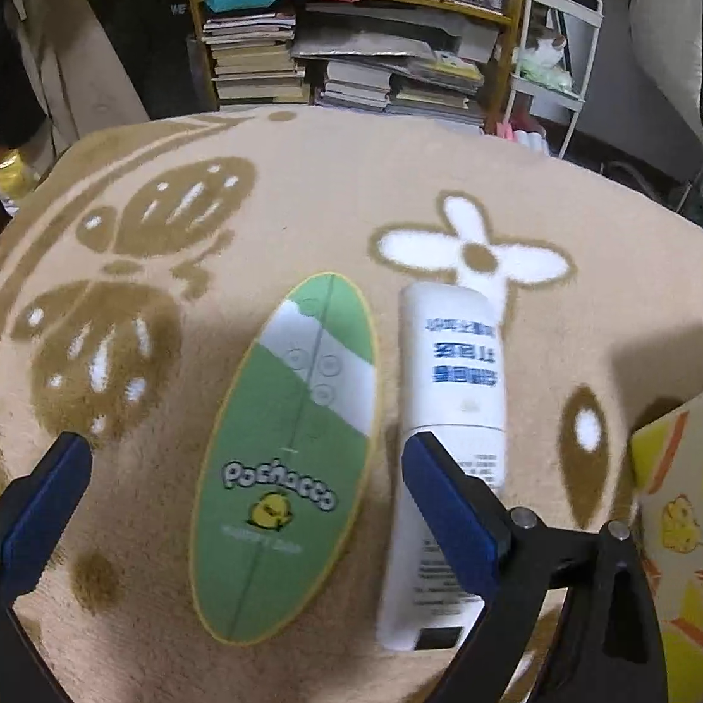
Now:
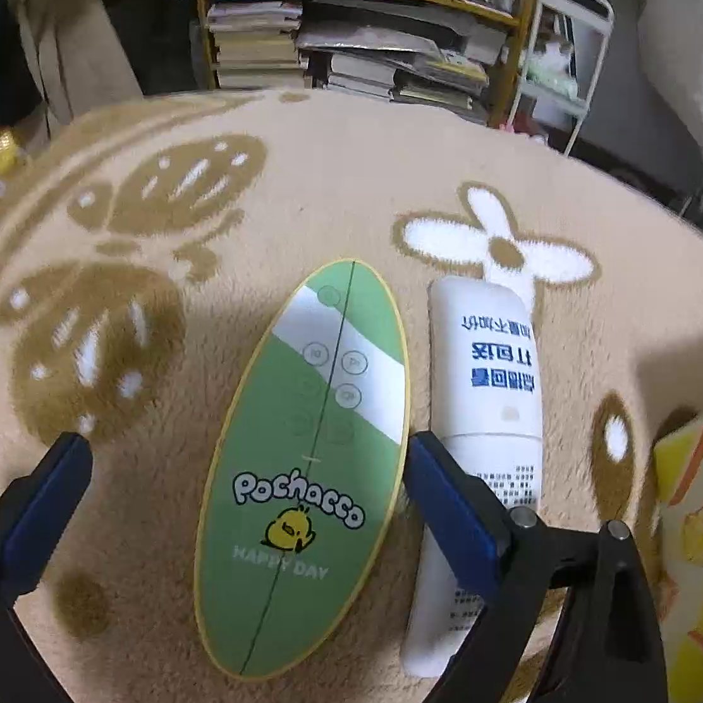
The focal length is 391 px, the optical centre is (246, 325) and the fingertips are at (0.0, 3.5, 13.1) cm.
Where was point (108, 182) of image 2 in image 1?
[112, 206]
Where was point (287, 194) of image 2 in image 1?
[274, 213]
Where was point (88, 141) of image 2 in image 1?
[92, 167]
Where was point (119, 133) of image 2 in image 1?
[121, 158]
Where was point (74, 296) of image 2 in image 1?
[85, 312]
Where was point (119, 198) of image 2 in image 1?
[122, 222]
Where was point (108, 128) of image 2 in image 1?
[110, 153]
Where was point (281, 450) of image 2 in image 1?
[263, 442]
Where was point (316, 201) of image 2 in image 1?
[300, 219]
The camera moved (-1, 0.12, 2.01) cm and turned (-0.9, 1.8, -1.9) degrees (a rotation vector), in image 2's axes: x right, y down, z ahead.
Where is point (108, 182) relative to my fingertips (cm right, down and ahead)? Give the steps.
In image 1: (112, 206)
Lens distortion: too large to triangulate
Depth ~ 22.0 cm
Right of the camera ~ -8.6 cm
Down from the camera ~ -8.9 cm
Offset = (right, down, depth) - fingertips = (-8.6, -8.9, 22.0) - (0.0, 3.5, 13.1) = (-8.6, -12.4, 8.9) cm
Between the fingers? no
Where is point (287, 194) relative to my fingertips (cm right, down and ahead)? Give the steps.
In image 1: (274, 213)
Lens distortion: too large to triangulate
Depth ~ 18.5 cm
Right of the camera ~ 2.0 cm
Down from the camera ~ -6.5 cm
Offset = (right, down, depth) - fingertips = (2.0, -6.5, 18.5) - (0.0, 3.5, 13.1) = (2.0, -10.0, 5.4) cm
Between the fingers? no
